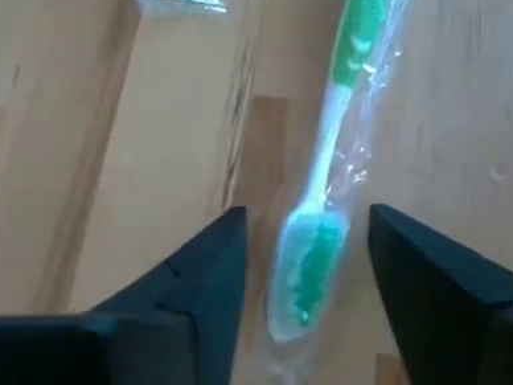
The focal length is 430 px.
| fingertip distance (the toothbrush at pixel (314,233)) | 0.3 inches. |
